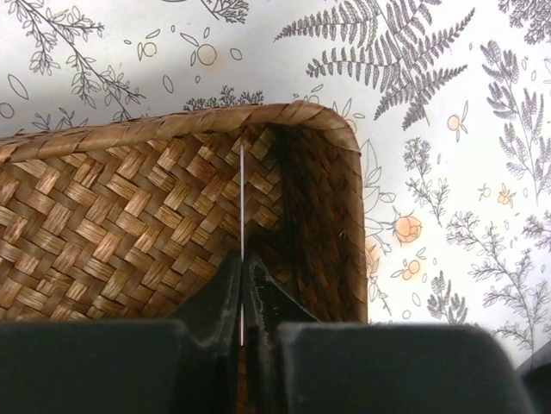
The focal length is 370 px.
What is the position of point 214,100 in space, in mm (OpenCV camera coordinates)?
(-29, -50, 176)

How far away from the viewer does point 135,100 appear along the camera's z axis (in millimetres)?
165

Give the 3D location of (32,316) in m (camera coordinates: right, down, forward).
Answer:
(-0.119, 0.053, 0.171)

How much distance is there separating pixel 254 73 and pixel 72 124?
87 millimetres

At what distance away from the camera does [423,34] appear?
0.200 metres

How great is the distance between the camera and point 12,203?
156mm

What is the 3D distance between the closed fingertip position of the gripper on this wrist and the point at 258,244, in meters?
0.048

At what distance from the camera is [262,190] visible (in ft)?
0.622

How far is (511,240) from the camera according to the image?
254 millimetres

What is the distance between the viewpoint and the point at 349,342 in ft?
0.108

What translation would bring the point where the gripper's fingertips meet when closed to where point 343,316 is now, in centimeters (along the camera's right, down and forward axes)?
(4.0, 2.3, 0.0)

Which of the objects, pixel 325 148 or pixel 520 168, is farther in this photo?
pixel 520 168

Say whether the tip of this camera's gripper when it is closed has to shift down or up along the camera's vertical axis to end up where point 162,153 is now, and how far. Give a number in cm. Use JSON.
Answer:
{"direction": "up", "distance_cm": 4.5}

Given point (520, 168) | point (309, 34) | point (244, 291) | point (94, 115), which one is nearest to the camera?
point (244, 291)

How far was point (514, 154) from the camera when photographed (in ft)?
0.779

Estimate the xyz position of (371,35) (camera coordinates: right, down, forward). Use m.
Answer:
(0.048, -0.086, 0.192)

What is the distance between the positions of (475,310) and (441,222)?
0.074 metres

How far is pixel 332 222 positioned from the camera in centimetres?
14.1

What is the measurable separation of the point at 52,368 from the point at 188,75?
0.160 meters

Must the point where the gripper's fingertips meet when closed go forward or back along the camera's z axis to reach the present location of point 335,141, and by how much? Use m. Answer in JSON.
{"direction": "back", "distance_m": 0.031}

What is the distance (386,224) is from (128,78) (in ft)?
0.517

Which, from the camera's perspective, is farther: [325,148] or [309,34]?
[309,34]

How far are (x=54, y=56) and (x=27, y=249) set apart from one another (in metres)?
0.087

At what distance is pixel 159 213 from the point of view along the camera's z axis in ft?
0.584

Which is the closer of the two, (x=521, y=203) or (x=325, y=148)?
(x=325, y=148)

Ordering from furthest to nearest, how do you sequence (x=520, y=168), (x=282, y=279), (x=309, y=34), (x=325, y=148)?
(x=520, y=168) > (x=282, y=279) > (x=309, y=34) > (x=325, y=148)

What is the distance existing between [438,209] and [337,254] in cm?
11.5
